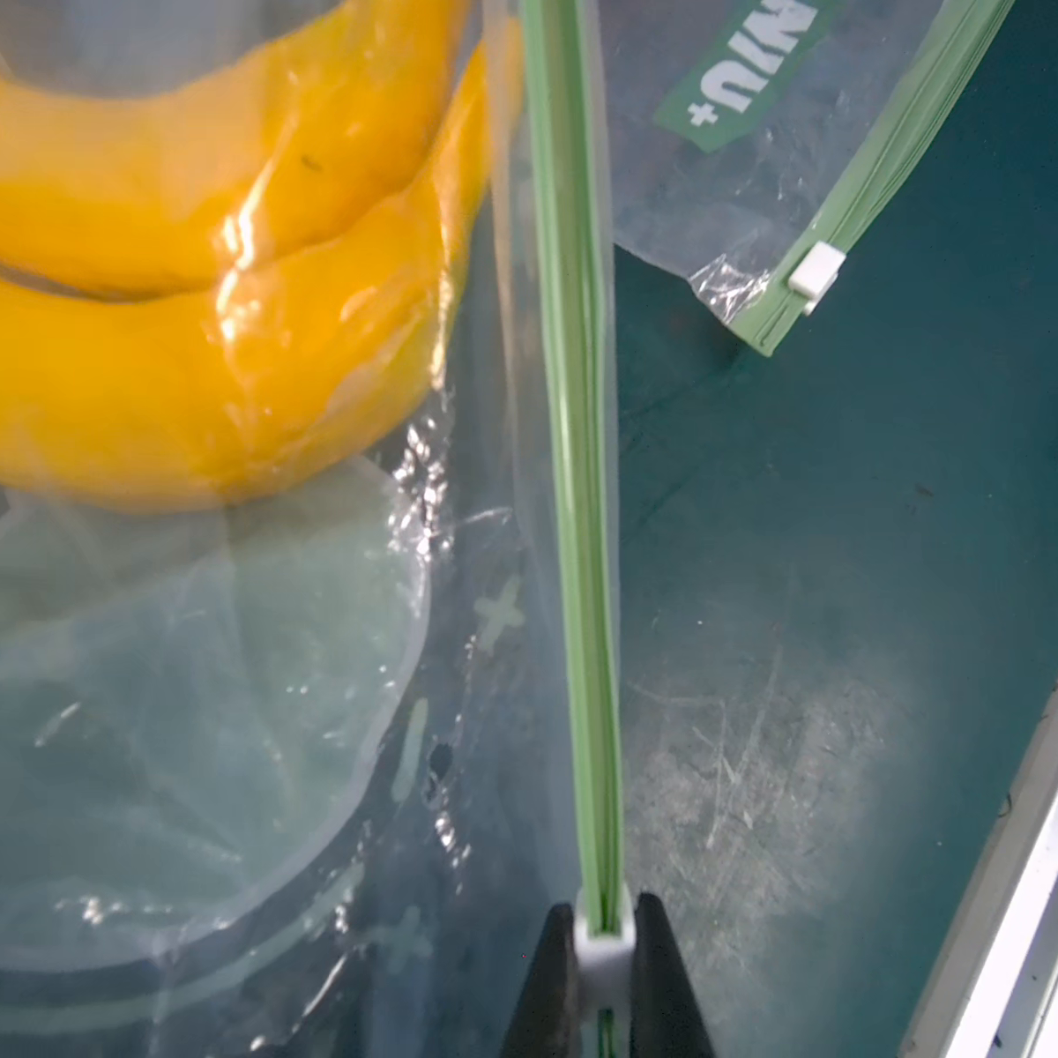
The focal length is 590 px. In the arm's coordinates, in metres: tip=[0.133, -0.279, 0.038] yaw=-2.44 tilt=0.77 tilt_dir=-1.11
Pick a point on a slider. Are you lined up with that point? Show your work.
Slider: at (600, 949)
Going straight down, the gripper lands at: (603, 882)
Gap right in the picture ≈ -0.003 m
Gap up in the picture ≈ -0.005 m
Picture right, in the arm's axes = (cos(yaw), sin(yaw)) = (cos(-2.44), sin(-2.44)) = (-0.764, -0.645)
Picture up, in the arm's axes = (-sin(yaw), cos(yaw)) = (0.645, -0.764)
Move = gap right × picture right + gap up × picture up = -0.003 × (-0.764, -0.645) + (-0.005) × (0.645, -0.764) = (-0.001, 0.006) m
Target = tip + move = (0.133, -0.279) + (-0.001, 0.006) = (0.132, -0.273) m
Length of the move = √((-0.001)² + 0.006²) = 0.006 m
Lined up (within 0.02 m)? 0.006 < 0.02, so yes
